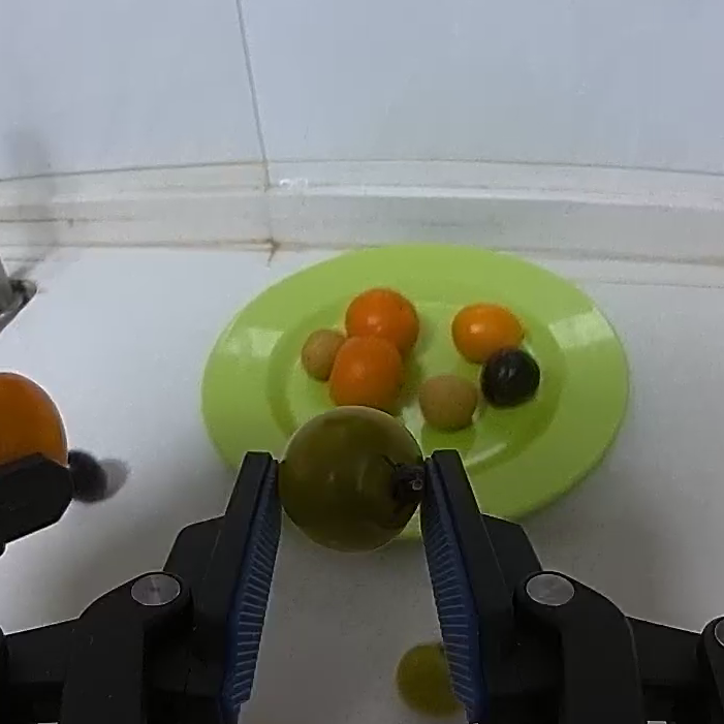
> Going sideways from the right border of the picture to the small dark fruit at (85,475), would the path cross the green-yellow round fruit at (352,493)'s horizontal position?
yes
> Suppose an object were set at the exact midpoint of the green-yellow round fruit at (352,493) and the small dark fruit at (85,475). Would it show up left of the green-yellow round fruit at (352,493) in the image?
yes
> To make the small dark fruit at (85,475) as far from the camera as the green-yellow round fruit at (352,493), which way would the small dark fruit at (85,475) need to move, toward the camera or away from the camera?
toward the camera
